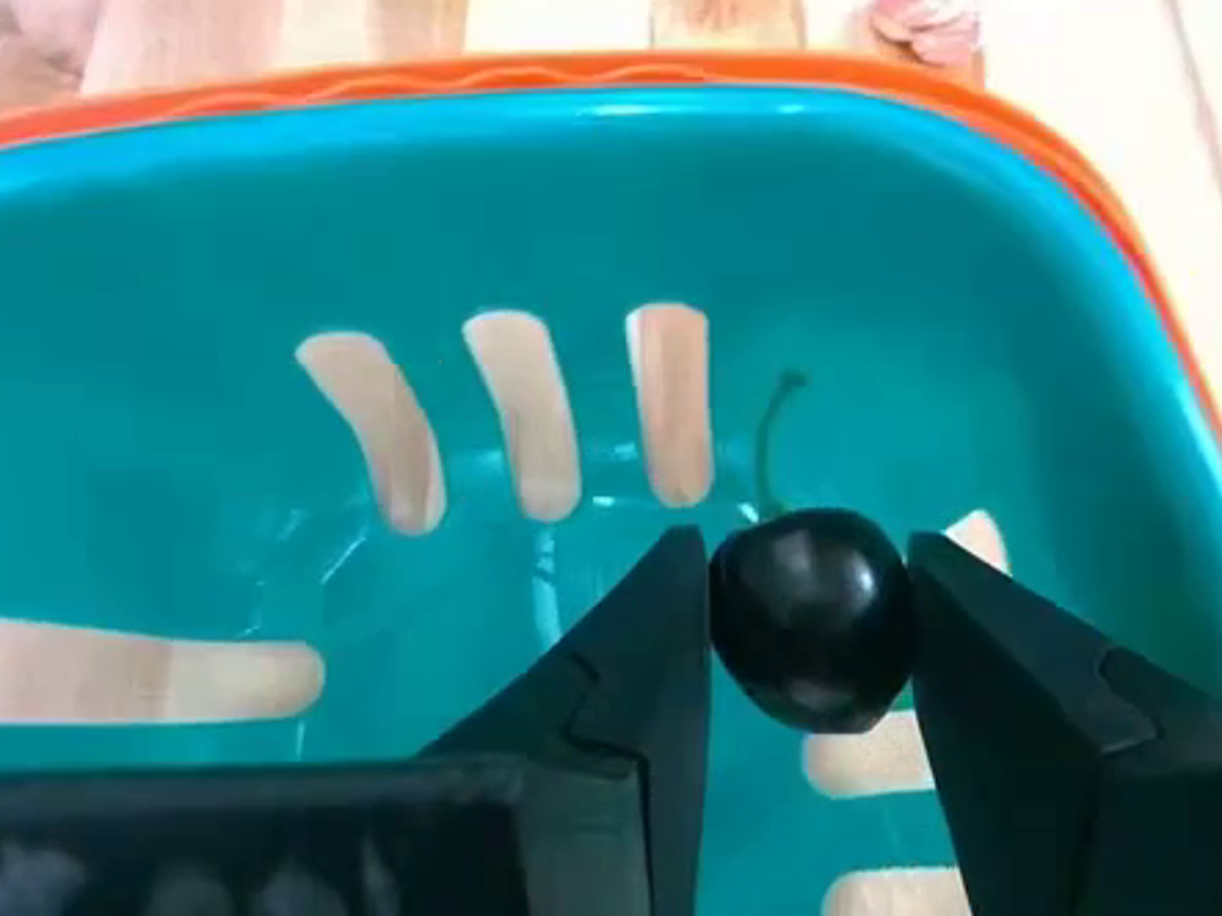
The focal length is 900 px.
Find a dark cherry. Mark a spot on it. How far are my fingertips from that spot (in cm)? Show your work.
Where the fingertips would meet: at (833, 572), depth ≈ 10.9 cm
Dark cherry: at (806, 611), depth ≈ 9.6 cm
Forward = object depth − fingertip depth = 9.6 − 10.9 = -1.3 cm
Right of the fingertips ≈ -0.4 cm
Down from the fingertips ≈ 0.2 cm
Straight-line distance = √(forward² + right² + down²) = √((-1.3)² + (-0.4)² + 0.2²) = 1.4 cm
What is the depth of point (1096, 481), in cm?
9.7
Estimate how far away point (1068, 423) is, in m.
0.100
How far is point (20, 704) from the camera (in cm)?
12.7
